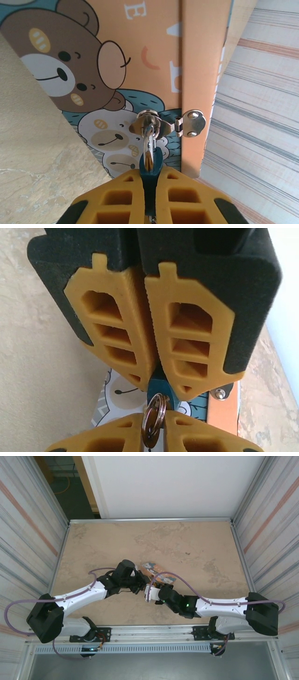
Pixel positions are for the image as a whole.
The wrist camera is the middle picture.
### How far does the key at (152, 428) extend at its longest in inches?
It's about 0.8 inches long.

